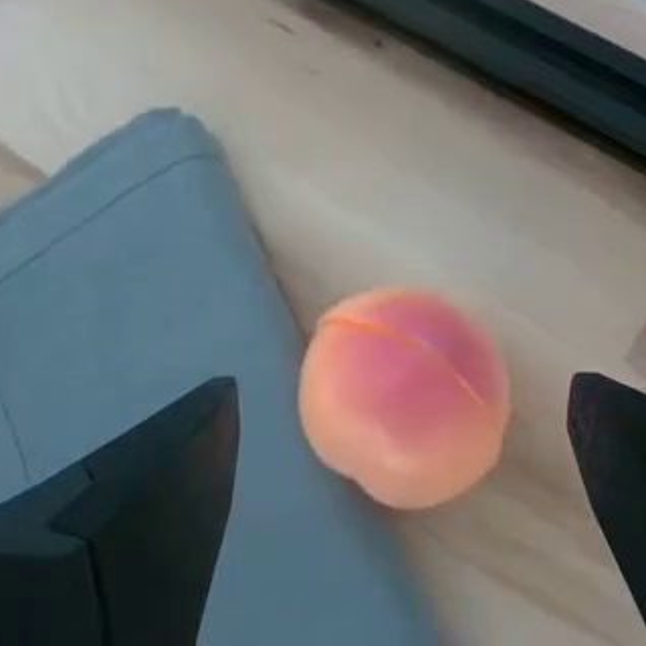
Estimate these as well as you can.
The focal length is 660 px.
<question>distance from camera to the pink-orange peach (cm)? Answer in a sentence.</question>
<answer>It's roughly 14.7cm from the lens.</answer>
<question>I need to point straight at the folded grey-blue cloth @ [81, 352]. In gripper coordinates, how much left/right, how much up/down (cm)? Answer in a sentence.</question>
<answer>The gripper should go 8.9cm left and 3.2cm down.</answer>
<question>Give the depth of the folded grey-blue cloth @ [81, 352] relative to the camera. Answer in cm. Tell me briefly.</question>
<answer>19.5cm.</answer>
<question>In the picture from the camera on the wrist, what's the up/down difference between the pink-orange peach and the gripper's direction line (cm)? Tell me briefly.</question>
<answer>About 2.0cm down.</answer>
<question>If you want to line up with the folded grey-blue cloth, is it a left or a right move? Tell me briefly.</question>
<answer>Going by the photo, left.</answer>
